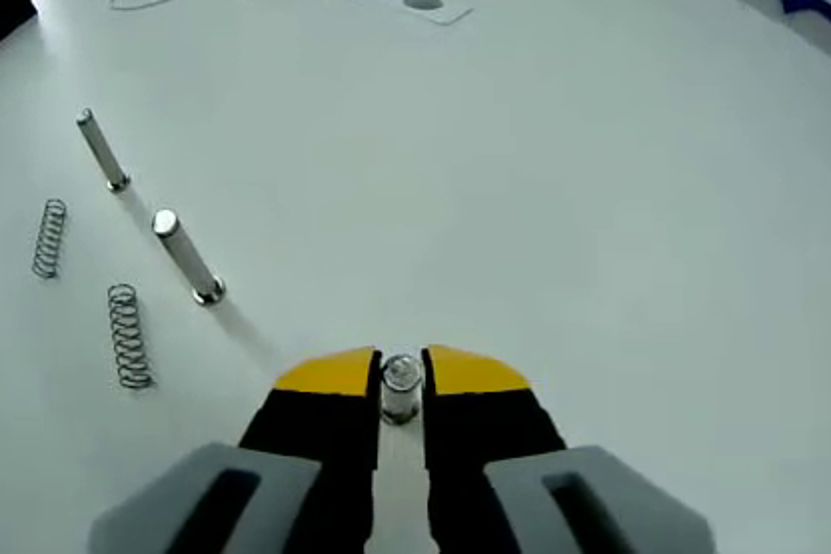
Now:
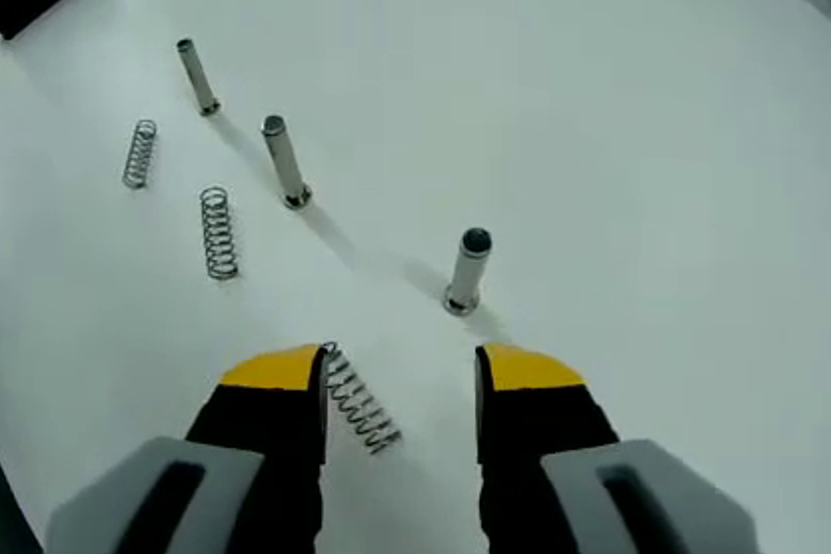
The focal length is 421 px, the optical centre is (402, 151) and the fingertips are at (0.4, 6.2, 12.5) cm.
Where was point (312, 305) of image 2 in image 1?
[230, 409]
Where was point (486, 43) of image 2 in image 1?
[417, 91]
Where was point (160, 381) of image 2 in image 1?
[84, 482]
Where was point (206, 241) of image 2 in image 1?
[117, 344]
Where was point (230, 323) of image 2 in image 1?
[145, 433]
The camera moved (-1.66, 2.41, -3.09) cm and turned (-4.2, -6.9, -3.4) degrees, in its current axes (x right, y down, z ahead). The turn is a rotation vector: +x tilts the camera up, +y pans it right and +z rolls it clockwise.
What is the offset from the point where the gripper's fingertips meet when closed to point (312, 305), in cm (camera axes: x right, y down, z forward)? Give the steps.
In image 1: (230, 409)
Lens distortion: too large to triangulate
Depth by eye: about 18.6 cm
Right of the camera: about -4.2 cm
Down from the camera: about 7.2 cm
From the fingertips = (right, down, depth) - fingertips = (-4.2, 7.2, 18.6) - (0.4, 6.2, 12.5) = (-4.6, 1.0, 6.1) cm
If I closed now, would that point be between the fingertips? no
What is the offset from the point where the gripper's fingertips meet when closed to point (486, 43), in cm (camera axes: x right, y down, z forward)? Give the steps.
In image 1: (417, 91)
Lens distortion: too large to triangulate
Depth by eye: about 32.8 cm
Right of the camera: about 6.8 cm
Down from the camera: about -8.7 cm
From the fingertips = (right, down, depth) - fingertips = (6.8, -8.7, 32.8) - (0.4, 6.2, 12.5) = (6.4, -14.9, 20.3) cm
If I closed now, would that point be between the fingertips? no
